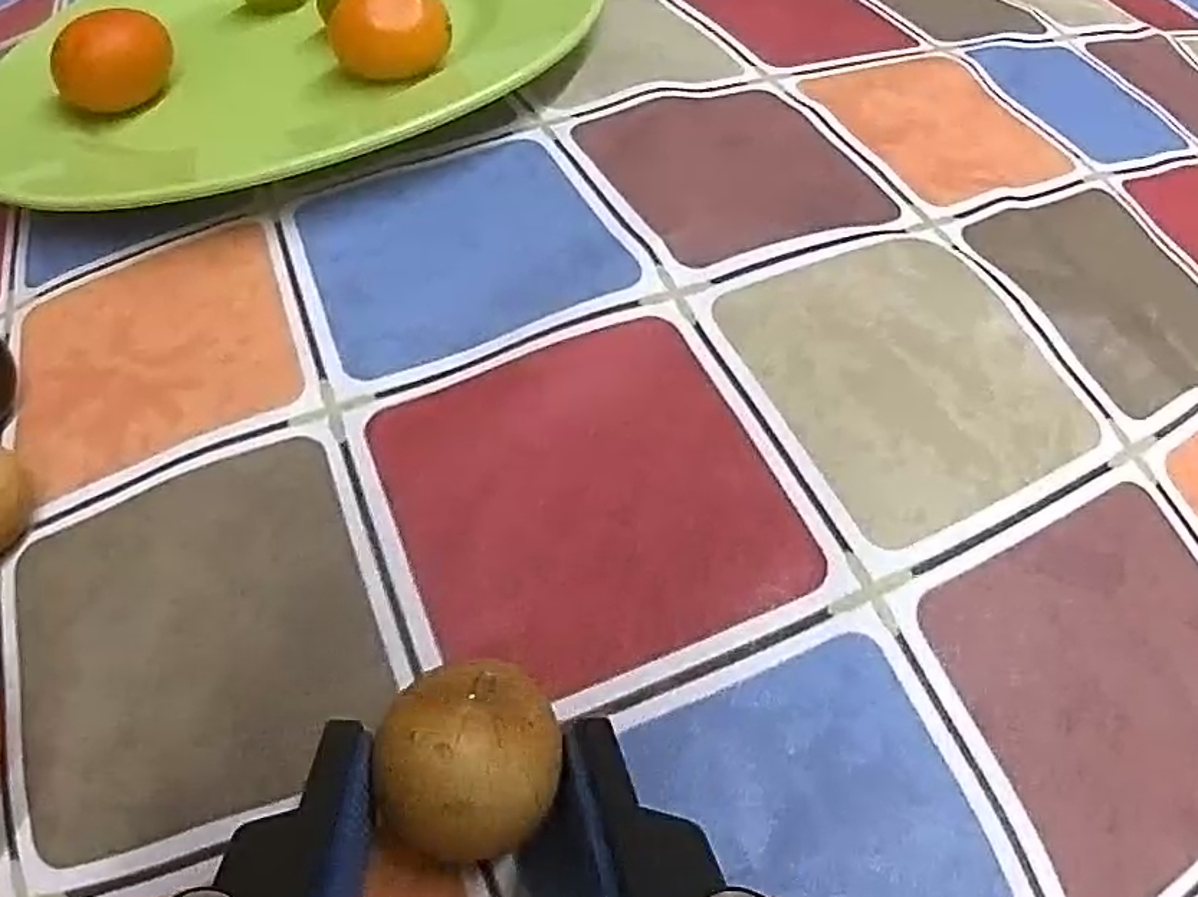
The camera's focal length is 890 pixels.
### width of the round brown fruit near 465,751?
That'd be about 24 millimeters.

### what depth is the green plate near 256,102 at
243 millimeters.

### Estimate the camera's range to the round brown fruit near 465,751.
I'd say 108 millimeters.

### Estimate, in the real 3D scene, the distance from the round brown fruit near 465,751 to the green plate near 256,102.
Roughly 213 millimeters.

